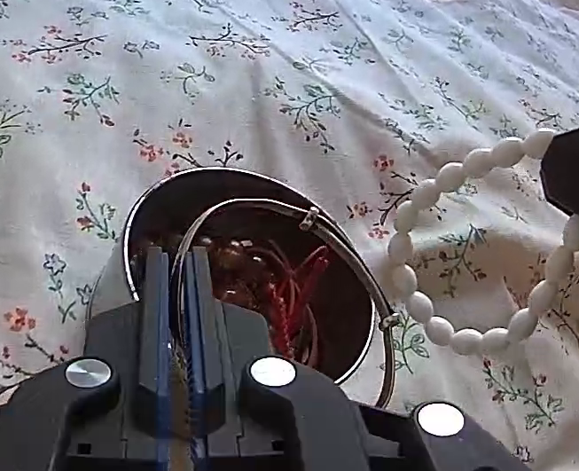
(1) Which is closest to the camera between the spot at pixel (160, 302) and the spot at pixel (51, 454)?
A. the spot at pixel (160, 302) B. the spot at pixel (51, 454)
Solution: B.
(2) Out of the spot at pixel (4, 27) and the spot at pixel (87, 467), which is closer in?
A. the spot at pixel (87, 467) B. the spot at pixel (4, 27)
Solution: A.
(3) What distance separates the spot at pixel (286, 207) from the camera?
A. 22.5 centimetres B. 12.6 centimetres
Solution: A.
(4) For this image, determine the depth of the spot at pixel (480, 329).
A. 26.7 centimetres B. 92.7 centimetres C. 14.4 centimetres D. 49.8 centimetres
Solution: A.
